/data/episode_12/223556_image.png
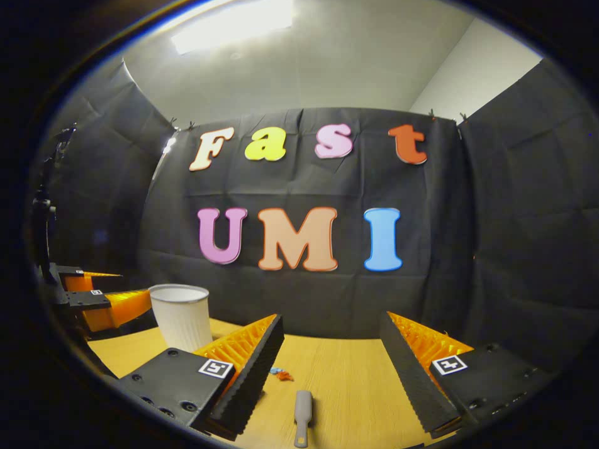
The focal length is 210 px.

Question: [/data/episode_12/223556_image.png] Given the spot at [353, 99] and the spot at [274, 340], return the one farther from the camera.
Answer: the spot at [353, 99]

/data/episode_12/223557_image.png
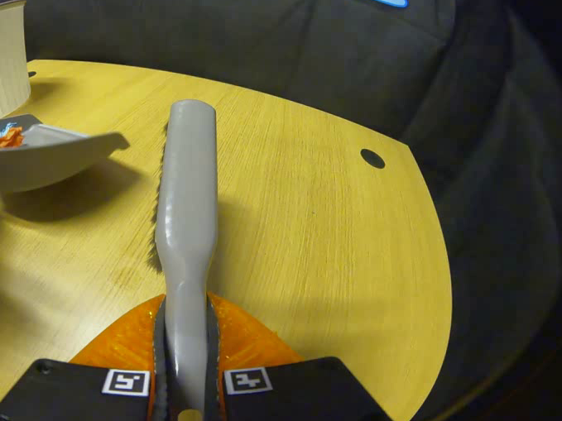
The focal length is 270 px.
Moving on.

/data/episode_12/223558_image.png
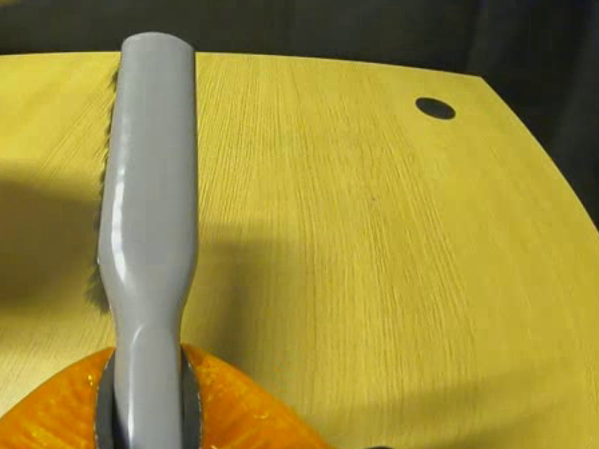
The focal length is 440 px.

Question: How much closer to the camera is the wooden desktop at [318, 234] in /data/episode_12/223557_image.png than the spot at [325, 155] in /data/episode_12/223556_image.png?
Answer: 59.0 cm

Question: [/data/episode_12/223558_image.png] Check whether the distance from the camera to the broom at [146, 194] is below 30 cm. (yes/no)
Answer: yes

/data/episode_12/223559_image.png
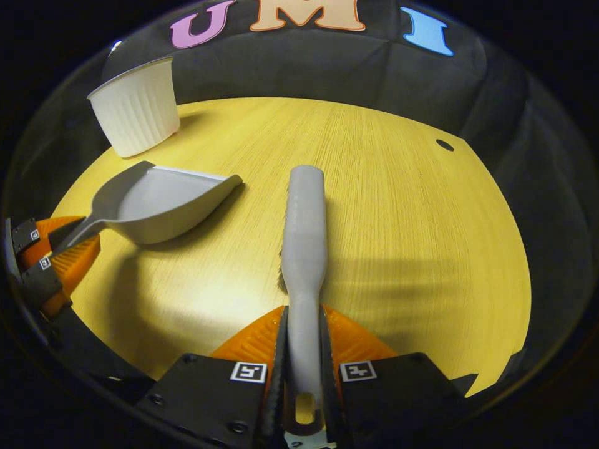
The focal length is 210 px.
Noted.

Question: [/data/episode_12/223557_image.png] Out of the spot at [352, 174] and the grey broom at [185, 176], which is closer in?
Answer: the grey broom at [185, 176]

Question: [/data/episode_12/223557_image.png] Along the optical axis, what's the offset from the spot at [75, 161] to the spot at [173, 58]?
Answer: 31.7 cm

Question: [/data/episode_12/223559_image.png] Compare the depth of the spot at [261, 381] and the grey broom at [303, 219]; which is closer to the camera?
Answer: the spot at [261, 381]

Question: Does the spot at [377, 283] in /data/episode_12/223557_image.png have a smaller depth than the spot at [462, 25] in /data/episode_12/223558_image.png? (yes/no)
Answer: yes

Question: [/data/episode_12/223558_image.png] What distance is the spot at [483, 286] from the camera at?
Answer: 29.8 cm

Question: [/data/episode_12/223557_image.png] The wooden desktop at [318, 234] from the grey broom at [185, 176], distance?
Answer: 18.9 cm

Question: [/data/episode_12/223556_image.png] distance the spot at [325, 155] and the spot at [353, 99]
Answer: 138.0 cm

